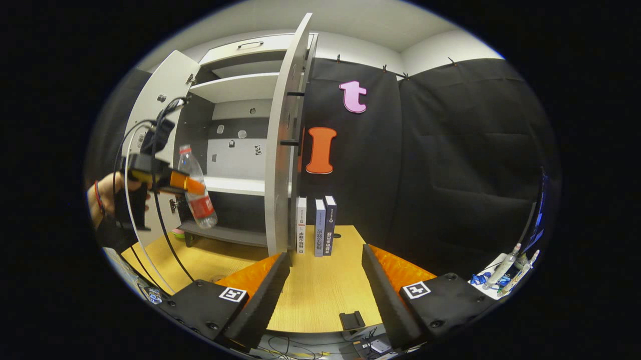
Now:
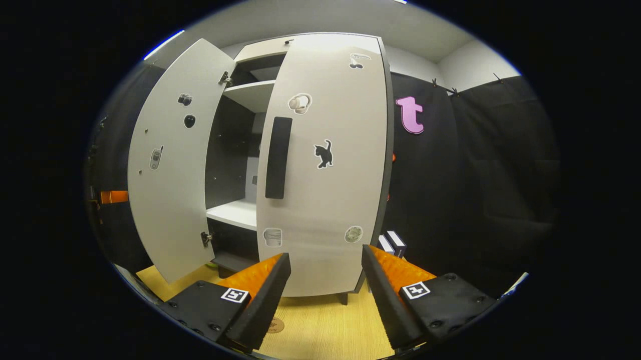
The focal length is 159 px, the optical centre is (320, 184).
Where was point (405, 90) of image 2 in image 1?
[351, 76]
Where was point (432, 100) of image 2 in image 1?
[378, 84]
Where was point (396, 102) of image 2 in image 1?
[340, 86]
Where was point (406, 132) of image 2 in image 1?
[348, 111]
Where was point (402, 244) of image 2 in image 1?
[334, 203]
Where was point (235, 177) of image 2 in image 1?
[197, 156]
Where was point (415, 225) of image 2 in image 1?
[361, 195]
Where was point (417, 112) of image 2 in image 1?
[361, 94]
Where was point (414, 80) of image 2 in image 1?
[363, 66]
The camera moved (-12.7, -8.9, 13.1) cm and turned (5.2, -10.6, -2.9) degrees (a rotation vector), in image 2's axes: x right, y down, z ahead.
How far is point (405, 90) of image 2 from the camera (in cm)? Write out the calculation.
Same point in image 1: (351, 76)
Lens distortion: too large to triangulate
Depth ≈ 74.3 cm
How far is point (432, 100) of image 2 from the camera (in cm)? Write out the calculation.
Same point in image 1: (378, 84)
Lens distortion: too large to triangulate
Depth ≈ 72.3 cm
